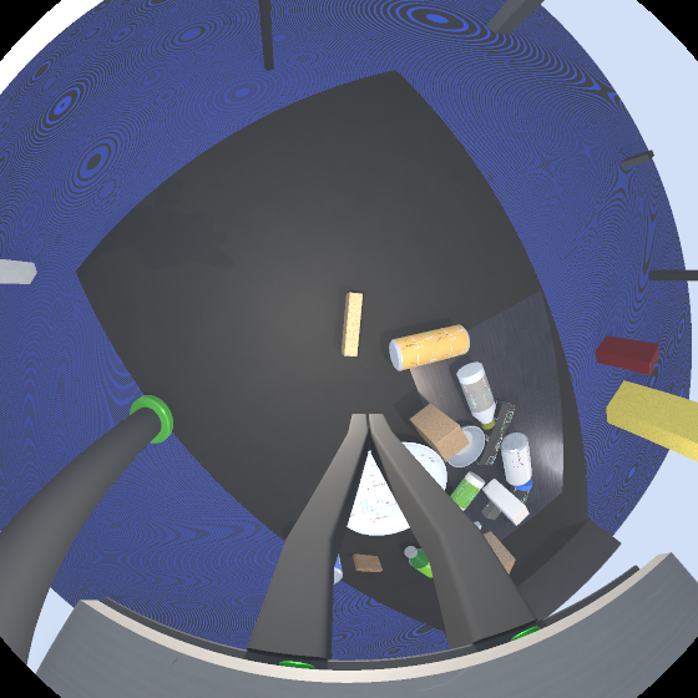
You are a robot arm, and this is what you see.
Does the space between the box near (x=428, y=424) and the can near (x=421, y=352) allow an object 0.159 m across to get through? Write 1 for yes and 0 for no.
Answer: 0
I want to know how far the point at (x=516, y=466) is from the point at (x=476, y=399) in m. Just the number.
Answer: 0.219
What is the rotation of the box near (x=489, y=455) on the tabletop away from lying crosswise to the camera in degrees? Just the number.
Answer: 74
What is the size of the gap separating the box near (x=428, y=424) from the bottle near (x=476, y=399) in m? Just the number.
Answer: 0.059
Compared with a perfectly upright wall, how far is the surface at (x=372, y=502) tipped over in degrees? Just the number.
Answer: 90
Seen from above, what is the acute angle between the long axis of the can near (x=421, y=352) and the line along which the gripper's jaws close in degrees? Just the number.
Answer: 11
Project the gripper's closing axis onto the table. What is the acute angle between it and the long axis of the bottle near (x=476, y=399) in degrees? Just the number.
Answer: 62
